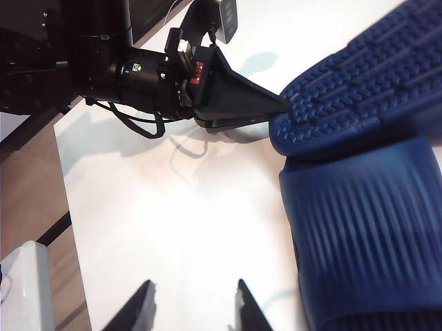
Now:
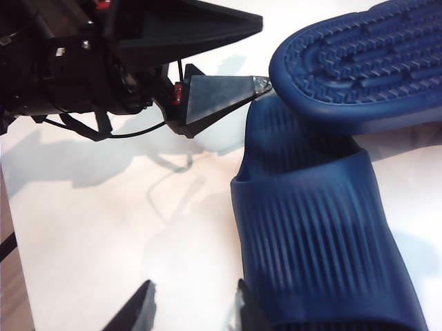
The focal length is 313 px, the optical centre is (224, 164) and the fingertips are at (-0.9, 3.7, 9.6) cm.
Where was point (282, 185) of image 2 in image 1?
[340, 173]
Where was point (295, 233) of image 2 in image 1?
[356, 222]
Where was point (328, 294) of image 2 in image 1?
[395, 283]
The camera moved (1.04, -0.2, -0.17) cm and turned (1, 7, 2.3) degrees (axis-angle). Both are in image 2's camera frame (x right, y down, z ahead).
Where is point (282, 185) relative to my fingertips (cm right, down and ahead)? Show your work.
Same point in image 1: (340, 173)
Lens distortion: small
Corrected for the turn = (340, 173) rotated by (-1, -7, -2.3) degrees = (299, 174)
Shift in x = 299 - 282 = 17 px
Pixels from centre = 299 - 224 = 75 px
Depth = (focal length × move right - pixels from centre × move ahead) / shift = (313 × 1.04 - 75 × (-0.17)) / 17 = (325.52 - (-12.75)) / 17 = 338.27 / 17 = 19.9 cm
Right of the camera = (x - centre x) × depth / focal length = (282 - 224) × 19.9 / 313 = 3.7 cm
Down from the camera = (y - centre y) × depth / focal length = (185 - 164) × 19.9 / 313 = 1.3 cm
From the fingertips = (right, down, depth) - fingertips = (3.7, 1.3, 19.9) - (-0.9, 3.7, 9.6) = (4.6, -2.4, 10.3) cm
Would the fingertips close on that exact spot? no
